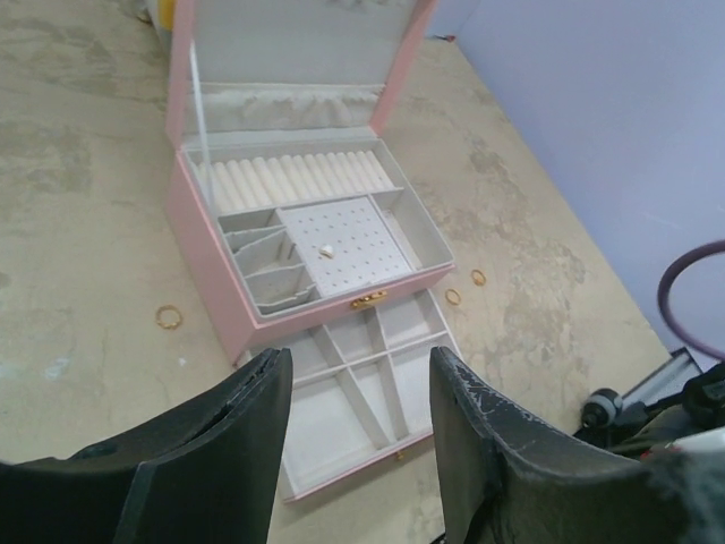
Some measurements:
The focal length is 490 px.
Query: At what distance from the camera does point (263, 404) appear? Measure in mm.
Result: About 108 mm
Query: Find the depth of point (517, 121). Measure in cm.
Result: About 91.7 cm
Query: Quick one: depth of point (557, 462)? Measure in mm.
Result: About 63 mm
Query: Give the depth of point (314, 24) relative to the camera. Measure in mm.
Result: About 416 mm
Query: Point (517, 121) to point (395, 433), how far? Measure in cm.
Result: About 69.1 cm
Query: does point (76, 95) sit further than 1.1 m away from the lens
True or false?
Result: False
